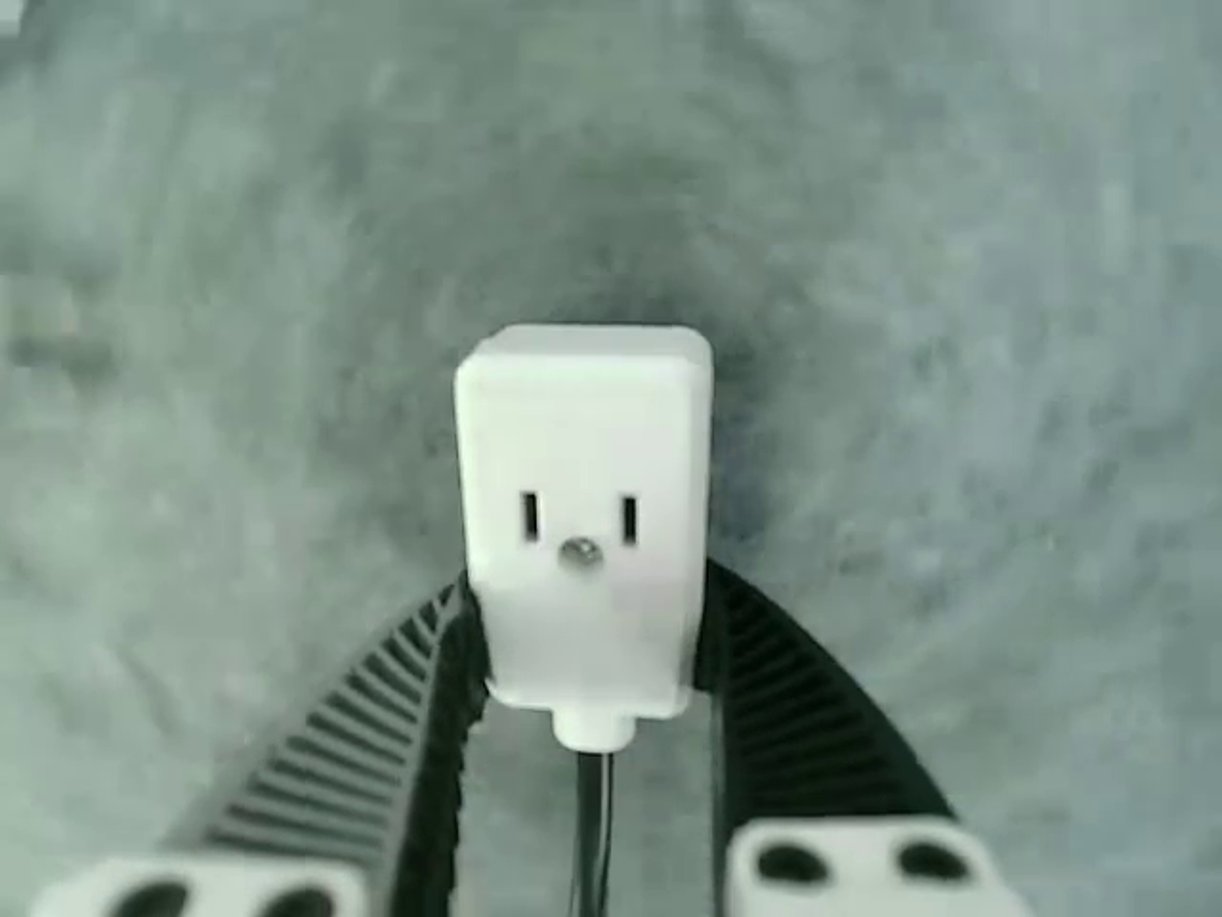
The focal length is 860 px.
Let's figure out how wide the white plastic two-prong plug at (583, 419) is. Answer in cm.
3.0 cm
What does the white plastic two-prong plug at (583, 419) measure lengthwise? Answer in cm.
5.9 cm
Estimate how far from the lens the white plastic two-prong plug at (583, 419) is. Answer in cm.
10.3 cm
